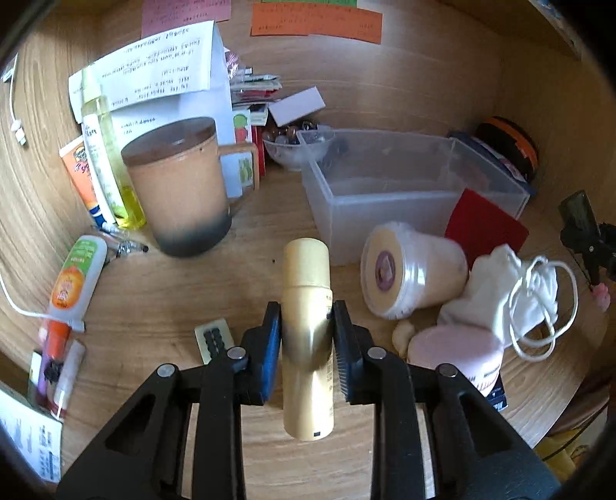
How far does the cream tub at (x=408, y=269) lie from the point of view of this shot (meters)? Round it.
0.13 meters
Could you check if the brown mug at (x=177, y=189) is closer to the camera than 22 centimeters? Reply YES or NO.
YES
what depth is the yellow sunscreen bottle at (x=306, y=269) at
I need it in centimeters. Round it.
11 centimeters
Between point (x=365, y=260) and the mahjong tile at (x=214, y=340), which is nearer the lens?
the mahjong tile at (x=214, y=340)
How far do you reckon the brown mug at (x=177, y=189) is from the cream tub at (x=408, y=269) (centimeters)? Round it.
17 centimeters
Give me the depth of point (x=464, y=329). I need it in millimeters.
123 millimeters
